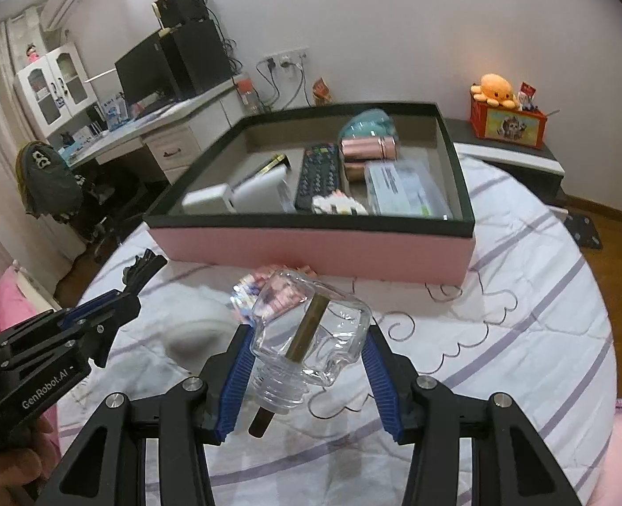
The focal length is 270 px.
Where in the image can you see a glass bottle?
(312,329)

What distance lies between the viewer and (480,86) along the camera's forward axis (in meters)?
0.786

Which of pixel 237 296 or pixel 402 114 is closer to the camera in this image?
pixel 237 296

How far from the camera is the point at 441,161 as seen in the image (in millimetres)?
258

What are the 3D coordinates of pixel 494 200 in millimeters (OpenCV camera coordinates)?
(180, -54, 220)

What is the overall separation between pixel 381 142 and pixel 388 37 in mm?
1093

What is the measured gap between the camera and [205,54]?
0.953 metres

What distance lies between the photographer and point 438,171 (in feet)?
0.866

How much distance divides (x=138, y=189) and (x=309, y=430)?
83.45 inches

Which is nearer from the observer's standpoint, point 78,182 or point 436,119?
point 436,119

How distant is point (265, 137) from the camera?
37.6 centimetres

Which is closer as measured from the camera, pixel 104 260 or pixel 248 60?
pixel 248 60

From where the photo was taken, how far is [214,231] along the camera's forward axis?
0.682 feet

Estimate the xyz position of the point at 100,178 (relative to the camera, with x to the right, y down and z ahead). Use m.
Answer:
(-1.384, -0.514, 1.353)

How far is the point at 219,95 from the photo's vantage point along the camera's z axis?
1.061 meters

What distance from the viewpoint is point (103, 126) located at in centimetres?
165.0

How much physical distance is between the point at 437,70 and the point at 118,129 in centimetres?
193.0

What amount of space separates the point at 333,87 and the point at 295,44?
0.966 ft
